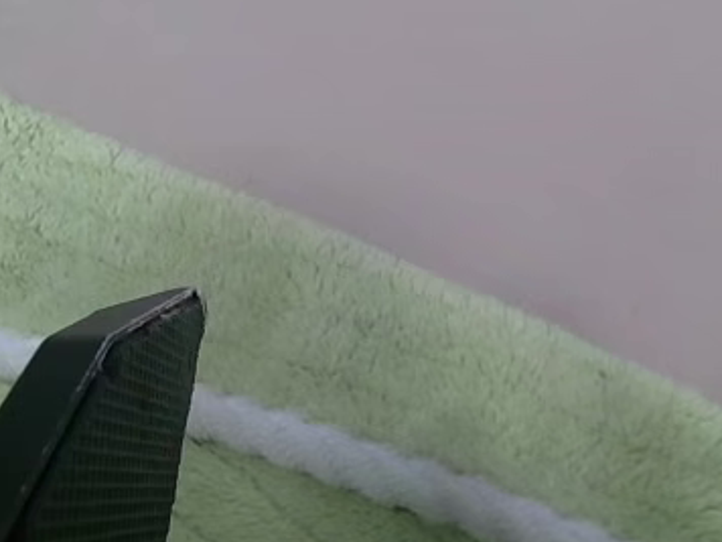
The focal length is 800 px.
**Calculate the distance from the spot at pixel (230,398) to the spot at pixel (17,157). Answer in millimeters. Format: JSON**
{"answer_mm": 96}

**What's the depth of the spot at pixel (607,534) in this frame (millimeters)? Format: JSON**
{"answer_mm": 132}

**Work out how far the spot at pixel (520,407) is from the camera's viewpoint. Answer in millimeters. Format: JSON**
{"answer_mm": 150}

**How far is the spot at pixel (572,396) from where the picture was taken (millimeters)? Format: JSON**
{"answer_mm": 151}

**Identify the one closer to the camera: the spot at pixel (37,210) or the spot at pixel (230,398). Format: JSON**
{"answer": "spot at pixel (230,398)"}

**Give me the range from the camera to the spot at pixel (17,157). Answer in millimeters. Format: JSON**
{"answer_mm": 206}

